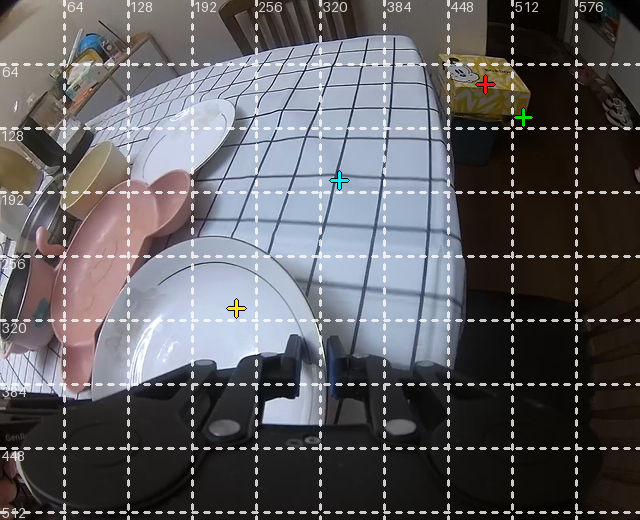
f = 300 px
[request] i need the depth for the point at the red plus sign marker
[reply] about 681 mm
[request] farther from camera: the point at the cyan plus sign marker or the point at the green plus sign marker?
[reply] the point at the green plus sign marker
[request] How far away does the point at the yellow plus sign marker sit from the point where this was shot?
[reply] about 184 mm
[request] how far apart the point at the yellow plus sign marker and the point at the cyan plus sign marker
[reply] about 131 mm
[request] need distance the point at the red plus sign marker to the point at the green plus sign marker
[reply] about 654 mm
